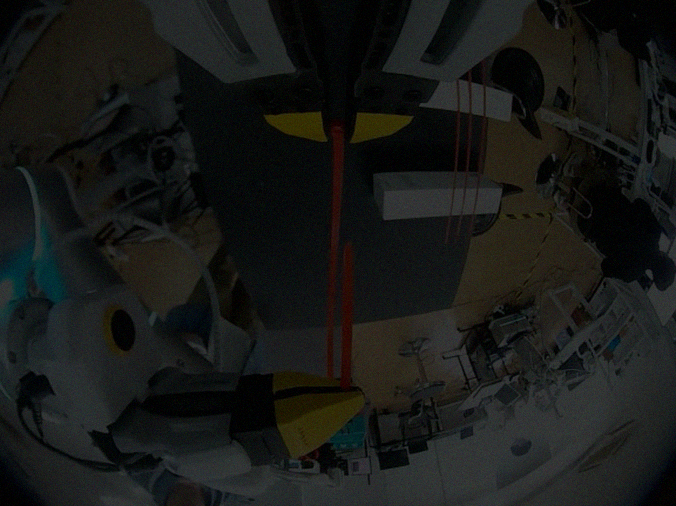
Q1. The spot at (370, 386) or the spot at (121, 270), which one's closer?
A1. the spot at (121, 270)

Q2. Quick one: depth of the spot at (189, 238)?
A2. 1.51 metres

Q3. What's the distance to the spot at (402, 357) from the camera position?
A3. 2.61 metres

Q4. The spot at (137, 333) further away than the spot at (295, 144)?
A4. no

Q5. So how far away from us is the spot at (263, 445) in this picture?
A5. 0.08 metres

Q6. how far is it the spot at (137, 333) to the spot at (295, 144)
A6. 0.47 metres

